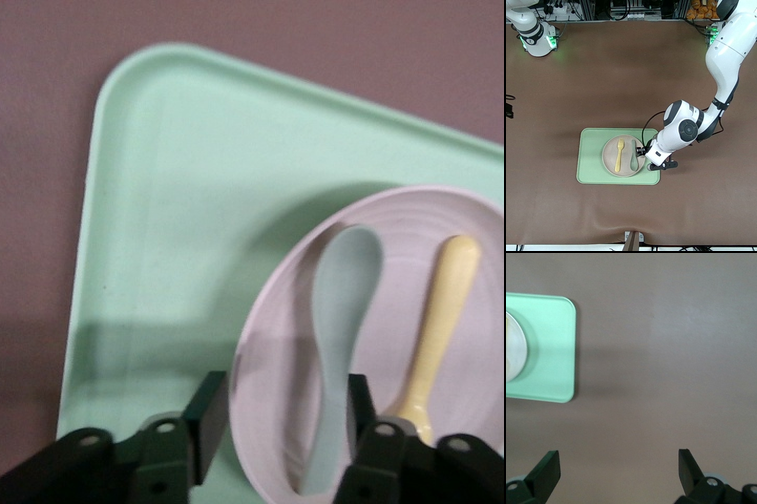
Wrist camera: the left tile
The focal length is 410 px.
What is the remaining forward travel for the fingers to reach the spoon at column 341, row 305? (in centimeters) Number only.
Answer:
2.2
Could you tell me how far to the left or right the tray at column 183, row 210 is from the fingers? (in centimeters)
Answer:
left by 4.5
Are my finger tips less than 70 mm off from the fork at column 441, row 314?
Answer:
no
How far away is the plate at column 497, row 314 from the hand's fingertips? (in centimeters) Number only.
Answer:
14.4
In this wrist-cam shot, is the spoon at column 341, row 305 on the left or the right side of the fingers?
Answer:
right
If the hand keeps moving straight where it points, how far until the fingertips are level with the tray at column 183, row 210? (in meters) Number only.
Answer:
0.019
